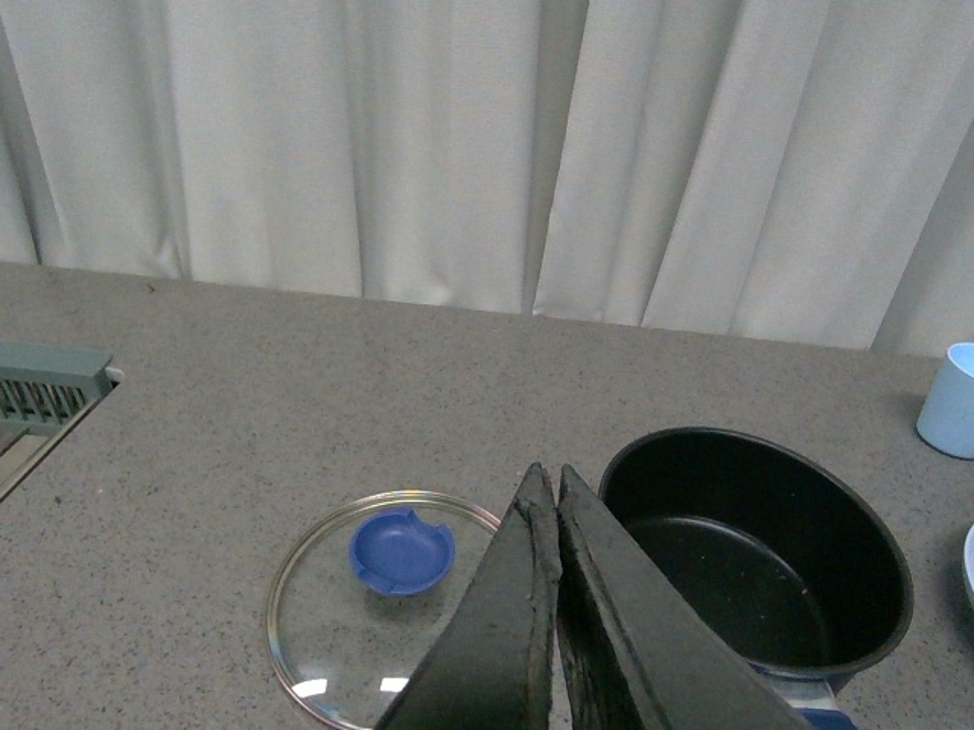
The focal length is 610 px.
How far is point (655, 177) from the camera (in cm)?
60.8
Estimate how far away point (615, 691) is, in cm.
6.7
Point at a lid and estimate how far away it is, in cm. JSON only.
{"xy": [346, 642], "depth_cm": 35.6}
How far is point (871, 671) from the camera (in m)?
0.367
